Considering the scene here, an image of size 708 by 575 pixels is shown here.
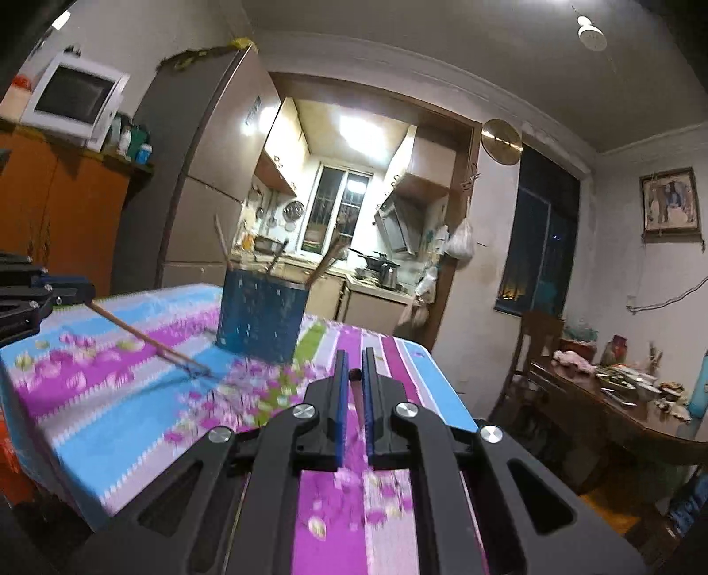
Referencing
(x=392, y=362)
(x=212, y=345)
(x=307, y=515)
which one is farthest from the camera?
(x=392, y=362)

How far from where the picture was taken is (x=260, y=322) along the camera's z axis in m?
0.423

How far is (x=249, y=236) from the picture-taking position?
9.782 feet

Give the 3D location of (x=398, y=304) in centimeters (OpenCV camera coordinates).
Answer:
(29.9, 7.9, 188.6)

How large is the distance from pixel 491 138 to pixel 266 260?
86.20 inches

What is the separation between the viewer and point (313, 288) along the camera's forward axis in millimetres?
3284

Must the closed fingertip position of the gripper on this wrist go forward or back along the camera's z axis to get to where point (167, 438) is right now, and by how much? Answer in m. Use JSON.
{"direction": "forward", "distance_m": 0.056}

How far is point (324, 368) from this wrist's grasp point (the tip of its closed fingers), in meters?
0.371

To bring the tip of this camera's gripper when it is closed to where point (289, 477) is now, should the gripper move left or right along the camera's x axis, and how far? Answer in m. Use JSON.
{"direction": "left", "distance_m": 0.018}

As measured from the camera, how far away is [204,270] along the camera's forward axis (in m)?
1.169

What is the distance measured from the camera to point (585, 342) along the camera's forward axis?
143.8 centimetres

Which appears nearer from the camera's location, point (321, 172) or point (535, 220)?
point (535, 220)

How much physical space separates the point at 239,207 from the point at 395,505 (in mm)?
1502

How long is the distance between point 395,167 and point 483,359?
1983mm

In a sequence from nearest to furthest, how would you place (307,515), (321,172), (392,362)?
(307,515) → (392,362) → (321,172)

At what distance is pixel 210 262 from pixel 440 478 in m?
1.398

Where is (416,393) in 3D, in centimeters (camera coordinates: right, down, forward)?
(11.1, 18.4, 46.5)

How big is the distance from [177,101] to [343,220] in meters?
3.041

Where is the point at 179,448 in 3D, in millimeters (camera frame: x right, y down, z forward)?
(-164, 145, 182)

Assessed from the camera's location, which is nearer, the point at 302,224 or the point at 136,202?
the point at 136,202

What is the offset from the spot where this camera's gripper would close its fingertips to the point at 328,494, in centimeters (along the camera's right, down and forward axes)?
(-2.6, 14.4, 6.4)

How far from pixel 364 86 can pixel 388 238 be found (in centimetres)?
186.5

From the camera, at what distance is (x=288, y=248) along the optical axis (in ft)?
11.966

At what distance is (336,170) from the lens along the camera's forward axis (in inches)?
144.41

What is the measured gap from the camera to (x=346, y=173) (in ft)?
12.092

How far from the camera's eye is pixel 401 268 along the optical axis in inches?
112.80
